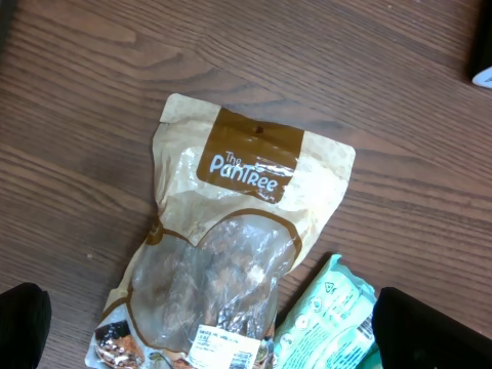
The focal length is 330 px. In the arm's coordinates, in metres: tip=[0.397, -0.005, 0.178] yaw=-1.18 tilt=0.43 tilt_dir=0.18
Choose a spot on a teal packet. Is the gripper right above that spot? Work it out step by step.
Teal packet: at (323, 336)
Spot straight below the gripper: (186, 224)
Error right in the picture ≈ 0.114 m
Error up in the picture ≈ -0.094 m
Picture right, in the arm's axes = (cos(yaw), sin(yaw)) = (cos(-1.18), sin(-1.18)) = (0.381, -0.925)
Picture up, in the arm's axes = (-sin(yaw), cos(yaw)) = (0.925, 0.381)
Move = error right × picture right + error up × picture up = 0.114 × (0.381, -0.925) + (-0.094) × (0.925, 0.381) = (-0.044, -0.141) m
New position = tip + move = (0.397, -0.005) + (-0.044, -0.141) = (0.353, -0.146) m
Length of the move = √((-0.044)² + (-0.141)²) = 0.148 m
Lined up (within 0.02 m)? 0.148 ≥ 0.02, so no
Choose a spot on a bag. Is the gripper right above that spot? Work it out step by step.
Bag: at (252, 175)
Spot straight below the gripper: (186, 224)
Error right in the picture ≈ 0.050 m
Error up in the picture ≈ 0.036 m
Picture right, in the arm's axes = (cos(yaw), sin(yaw)) = (cos(-1.18), sin(-1.18)) = (0.381, -0.925)
Picture up, in the arm's axes = (-sin(yaw), cos(yaw)) = (0.925, 0.381)
Move = error right × picture right + error up × picture up = 0.050 × (0.381, -0.925) + 0.036 × (0.925, 0.381) = (0.052, -0.033) m
New position = tip + move = (0.397, -0.005) + (0.052, -0.033) = (0.449, -0.038) m
Length of the move = √(0.052² + (-0.033)²) = 0.062 m
Lined up (within 0.02 m)? 0.062 ≥ 0.02, so no
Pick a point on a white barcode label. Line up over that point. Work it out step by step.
White barcode label: at (362, 328)
Spot straight below the gripper: (186, 224)
Error right in the picture ≈ 0.146 m
Error up in the picture ≈ -0.088 m
Picture right, in the arm's axes = (cos(yaw), sin(yaw)) = (cos(-1.18), sin(-1.18)) = (0.381, -0.925)
Picture up, in the arm's axes = (-sin(yaw), cos(yaw)) = (0.925, 0.381)
Move = error right × picture right + error up × picture up = 0.146 × (0.381, -0.925) + (-0.088) × (0.925, 0.381) = (-0.026, -0.169) m
New position = tip + move = (0.397, -0.005) + (-0.026, -0.169) = (0.371, -0.174) m
Length of the move = √((-0.026)² + (-0.169)²) = 0.171 m
Lined up before the move (within 0.02 m)? 0.171 ≥ 0.02, so no
